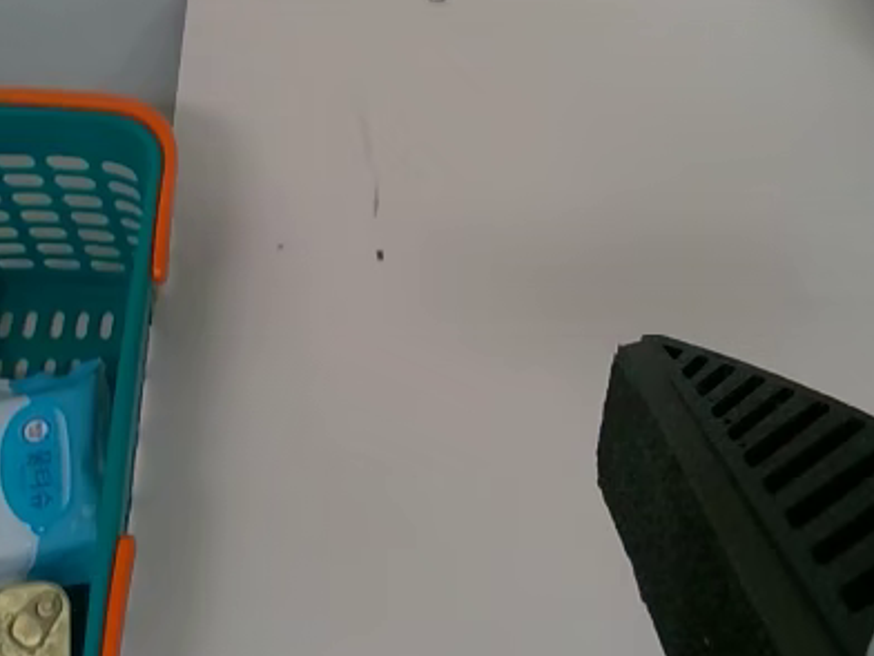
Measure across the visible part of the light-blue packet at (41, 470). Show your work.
Real size ≈ 13.0 cm
Edge pixels: (40, 376), (43, 579)
Apparent size = √((43 − 40)² + (579 − 376)²) = 203 px
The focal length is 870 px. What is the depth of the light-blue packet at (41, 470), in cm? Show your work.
Depth = focal length × real size ÷ apparent size = 870 × 13.0 ÷ 203 = 55.7 cm
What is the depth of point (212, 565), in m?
0.422
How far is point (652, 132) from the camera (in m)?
0.543
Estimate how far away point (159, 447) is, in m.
0.449
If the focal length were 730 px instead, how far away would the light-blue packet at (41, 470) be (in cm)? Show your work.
Depth = focal length × real size ÷ apparent size = 730 × 13.0 ÷ 203 = 46.7 cm
